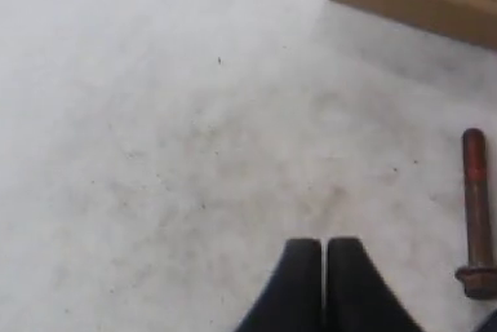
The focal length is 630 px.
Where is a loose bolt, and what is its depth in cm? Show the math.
Position in the image: (476, 209)
Endpoints: (481, 132), (481, 299)
Apparent size = 299 - 132 = 167 px
Real size ≈ 7.2 cm
Distance from the camera = focal length · real size / apparent size = 630 · 7.2 / 167 = 27.2 cm
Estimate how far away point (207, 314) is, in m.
0.296
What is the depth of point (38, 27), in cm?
45.4
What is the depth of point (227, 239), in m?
0.311
